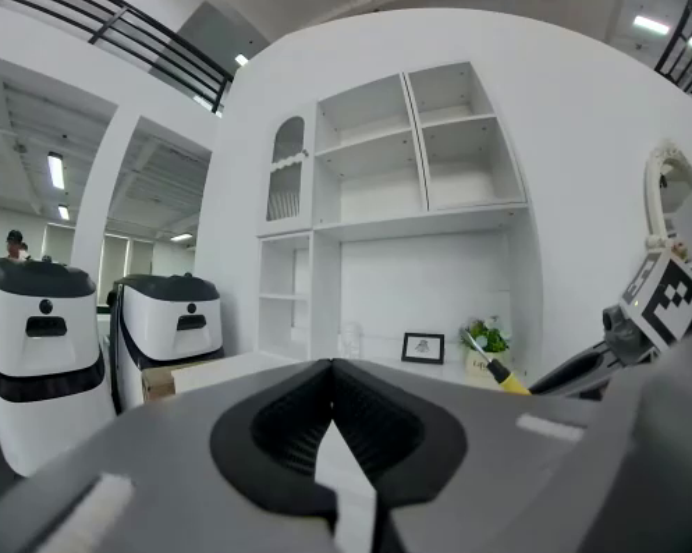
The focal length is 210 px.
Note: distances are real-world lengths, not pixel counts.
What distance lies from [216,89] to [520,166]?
3.174 m

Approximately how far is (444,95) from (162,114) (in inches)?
86.03

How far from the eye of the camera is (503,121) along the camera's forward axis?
1.587 ft

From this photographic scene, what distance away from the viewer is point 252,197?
1257 millimetres

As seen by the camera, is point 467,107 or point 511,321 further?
point 467,107

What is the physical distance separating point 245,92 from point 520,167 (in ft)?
7.981

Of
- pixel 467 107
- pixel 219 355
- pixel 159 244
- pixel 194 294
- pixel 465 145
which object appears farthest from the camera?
pixel 159 244

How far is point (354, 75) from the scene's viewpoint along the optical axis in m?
0.985

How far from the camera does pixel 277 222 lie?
2.651ft

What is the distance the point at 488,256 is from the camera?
0.717 meters

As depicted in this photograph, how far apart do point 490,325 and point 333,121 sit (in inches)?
44.13

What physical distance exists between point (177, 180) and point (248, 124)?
1.963m

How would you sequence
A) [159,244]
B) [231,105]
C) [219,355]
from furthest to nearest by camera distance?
[159,244] > [231,105] > [219,355]

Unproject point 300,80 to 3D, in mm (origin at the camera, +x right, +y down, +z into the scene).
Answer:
(-332, -1495, 1194)

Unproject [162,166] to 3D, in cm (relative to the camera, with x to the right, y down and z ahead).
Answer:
(-243.6, -142.9, 198.7)

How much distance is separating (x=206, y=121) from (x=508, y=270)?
2689 mm

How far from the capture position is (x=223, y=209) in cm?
142.1

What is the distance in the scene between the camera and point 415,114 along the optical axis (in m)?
0.602

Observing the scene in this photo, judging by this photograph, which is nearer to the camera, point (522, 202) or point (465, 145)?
point (522, 202)

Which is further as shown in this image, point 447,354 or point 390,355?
point 390,355

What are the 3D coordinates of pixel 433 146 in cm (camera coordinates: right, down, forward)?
(34.2, -48.7, 68.9)

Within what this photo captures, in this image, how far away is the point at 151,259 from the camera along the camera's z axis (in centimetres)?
461.9

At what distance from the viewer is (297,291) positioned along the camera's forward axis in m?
1.028
